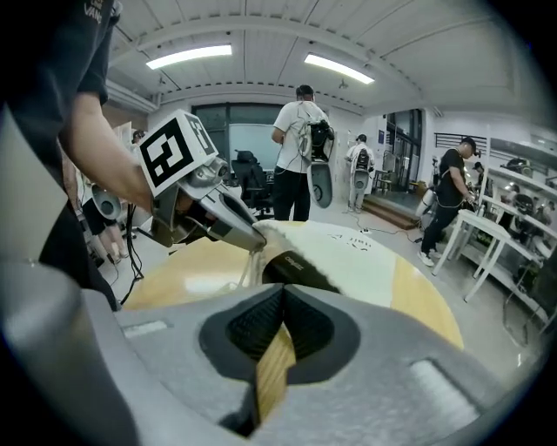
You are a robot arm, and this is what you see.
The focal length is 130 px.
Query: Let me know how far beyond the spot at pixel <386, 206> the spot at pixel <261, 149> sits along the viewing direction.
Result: approximately 0.64 m
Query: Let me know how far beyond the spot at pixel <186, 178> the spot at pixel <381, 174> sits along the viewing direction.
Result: approximately 3.54 m
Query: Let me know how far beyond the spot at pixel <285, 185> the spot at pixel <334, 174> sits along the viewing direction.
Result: approximately 1.91 m
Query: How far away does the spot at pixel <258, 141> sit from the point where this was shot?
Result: approximately 3.17 m
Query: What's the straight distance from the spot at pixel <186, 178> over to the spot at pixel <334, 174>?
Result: approximately 3.52 m
